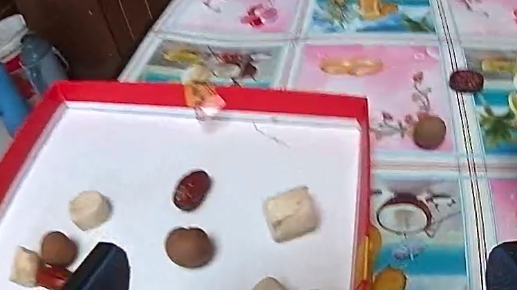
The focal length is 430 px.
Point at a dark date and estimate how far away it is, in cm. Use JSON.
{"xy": [466, 81], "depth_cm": 31.9}
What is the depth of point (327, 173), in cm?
27.7
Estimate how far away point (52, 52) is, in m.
1.424
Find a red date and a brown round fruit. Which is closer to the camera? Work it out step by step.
Red date: at (191, 189), depth: about 25.4 cm
Brown round fruit: at (188, 246), depth: about 21.7 cm
Depths: 21.7 < 25.4
Closer: brown round fruit
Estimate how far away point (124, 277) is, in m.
0.102
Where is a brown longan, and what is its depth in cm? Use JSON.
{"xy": [430, 130], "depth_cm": 28.3}
